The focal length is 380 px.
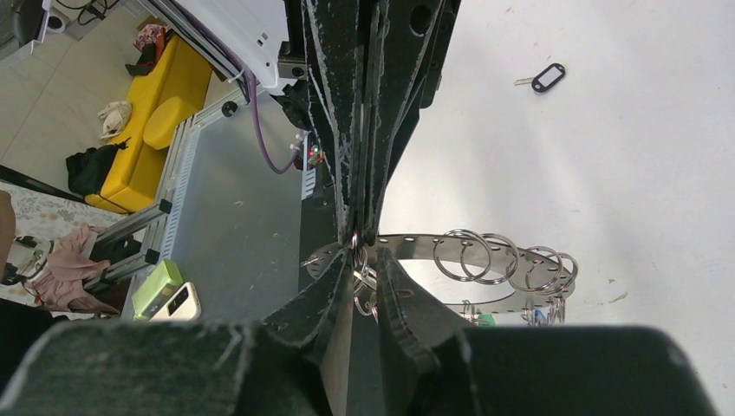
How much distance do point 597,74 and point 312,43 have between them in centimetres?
43.9

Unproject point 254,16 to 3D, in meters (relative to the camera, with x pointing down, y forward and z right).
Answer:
(-0.244, 0.464, -0.142)

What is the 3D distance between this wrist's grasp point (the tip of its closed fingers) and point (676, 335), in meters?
0.30

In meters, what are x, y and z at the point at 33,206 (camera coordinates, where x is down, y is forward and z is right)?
(-0.025, 2.011, -1.818)

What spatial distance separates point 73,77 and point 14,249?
2.25m

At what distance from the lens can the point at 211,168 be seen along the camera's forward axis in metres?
0.82

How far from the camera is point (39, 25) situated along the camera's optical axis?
0.58m

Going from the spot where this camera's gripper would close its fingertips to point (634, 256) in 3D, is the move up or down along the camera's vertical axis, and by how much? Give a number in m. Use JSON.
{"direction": "down", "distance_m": 0.023}

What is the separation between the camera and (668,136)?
372 mm

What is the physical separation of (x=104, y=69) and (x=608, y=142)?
129.65 inches

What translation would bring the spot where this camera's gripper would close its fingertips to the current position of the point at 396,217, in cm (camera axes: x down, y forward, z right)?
(-1.0, 35.0, 3.9)

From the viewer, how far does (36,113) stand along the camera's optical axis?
222.5 centimetres

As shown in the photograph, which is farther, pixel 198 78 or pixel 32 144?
pixel 198 78

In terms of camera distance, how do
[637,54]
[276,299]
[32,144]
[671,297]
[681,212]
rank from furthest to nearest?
[32,144] → [276,299] → [637,54] → [681,212] → [671,297]

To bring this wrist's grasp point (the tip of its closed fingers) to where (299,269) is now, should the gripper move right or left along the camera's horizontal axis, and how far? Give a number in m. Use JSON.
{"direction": "left", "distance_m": 0.099}

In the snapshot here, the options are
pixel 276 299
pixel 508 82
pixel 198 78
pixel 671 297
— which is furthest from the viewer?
pixel 198 78

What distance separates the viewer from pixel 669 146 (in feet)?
1.20

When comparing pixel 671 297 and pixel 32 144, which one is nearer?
pixel 671 297

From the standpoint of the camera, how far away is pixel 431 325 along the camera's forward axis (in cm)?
7.5

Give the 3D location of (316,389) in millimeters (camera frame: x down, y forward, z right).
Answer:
(26, 55, -8)

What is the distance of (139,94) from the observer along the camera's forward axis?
2.60m

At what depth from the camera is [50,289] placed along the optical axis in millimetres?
842

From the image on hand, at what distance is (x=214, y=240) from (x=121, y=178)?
1.85 m

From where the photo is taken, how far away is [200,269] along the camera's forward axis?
672 mm

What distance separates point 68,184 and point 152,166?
0.52 meters

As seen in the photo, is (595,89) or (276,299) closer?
(595,89)

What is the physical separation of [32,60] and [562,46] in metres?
3.01
